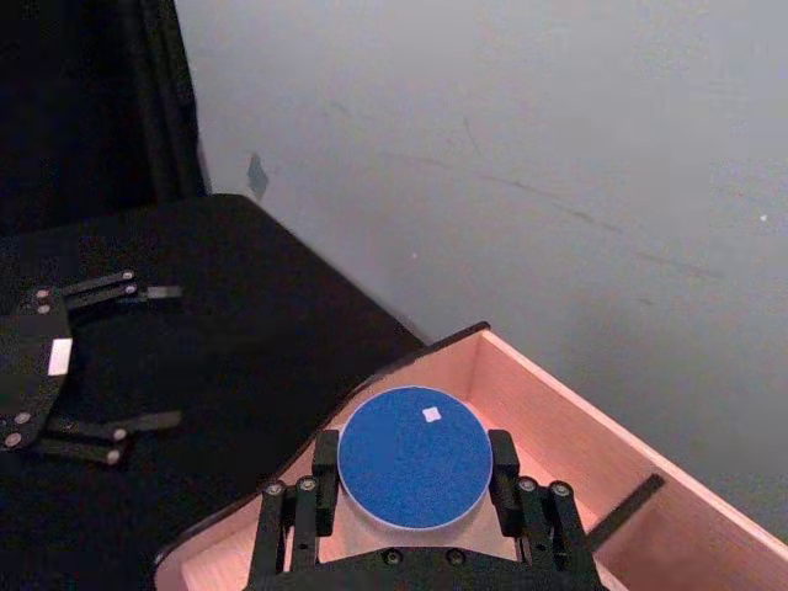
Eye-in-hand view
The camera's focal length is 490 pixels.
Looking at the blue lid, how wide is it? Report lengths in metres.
I'd say 0.046 metres.
